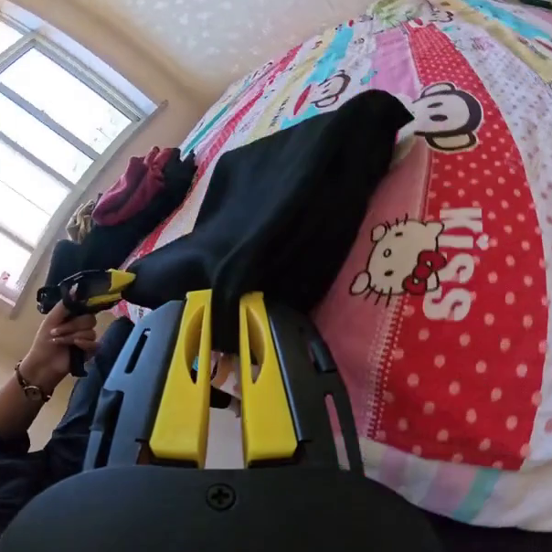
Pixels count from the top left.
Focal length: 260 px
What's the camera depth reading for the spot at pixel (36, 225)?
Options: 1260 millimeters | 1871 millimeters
1260 millimeters
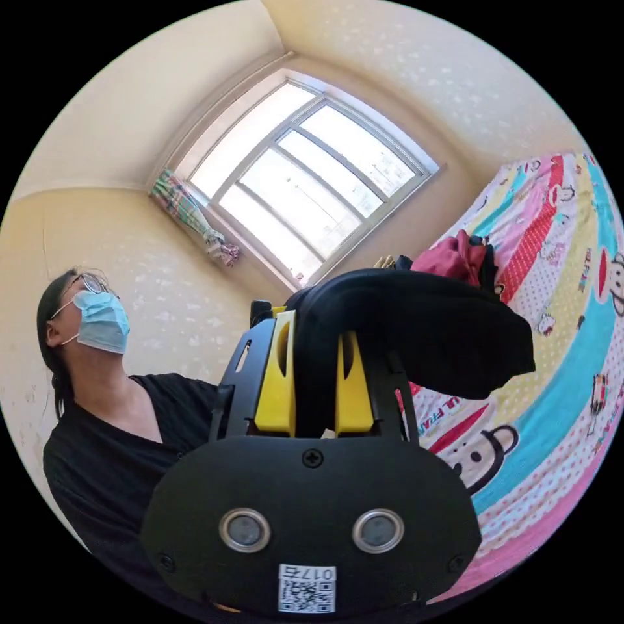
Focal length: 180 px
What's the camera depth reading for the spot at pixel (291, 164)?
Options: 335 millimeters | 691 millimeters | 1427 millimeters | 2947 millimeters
1427 millimeters
